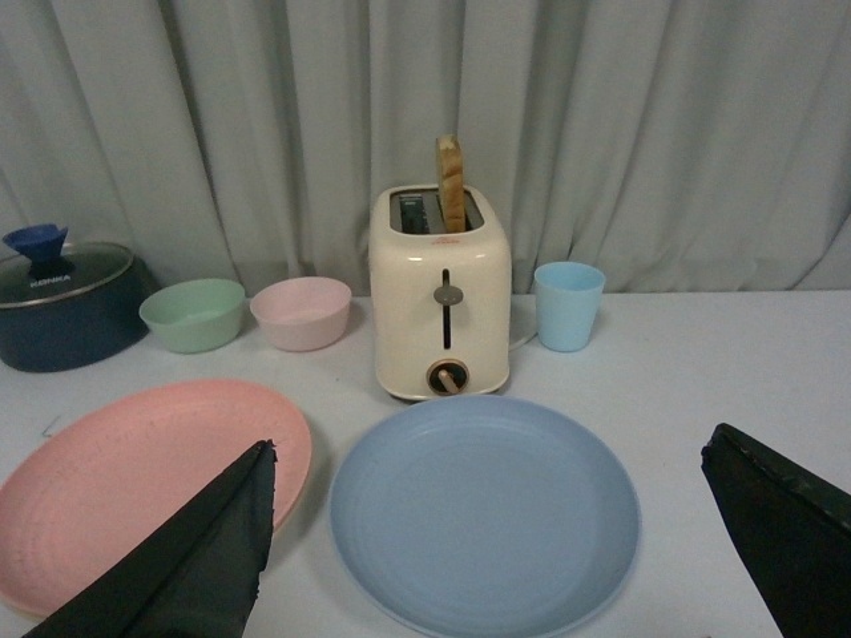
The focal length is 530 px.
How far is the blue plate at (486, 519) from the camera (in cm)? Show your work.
Real span ≈ 22.2 cm
Edges: (330, 516), (638, 516)
Span in the image = 638 - 330 = 308 px
Distance from the camera = focal length * real span / span in the image = 530 * 22.2 / 308 = 38.2 cm
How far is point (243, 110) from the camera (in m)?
0.595
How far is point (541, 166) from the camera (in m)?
0.636
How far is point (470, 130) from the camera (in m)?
0.593
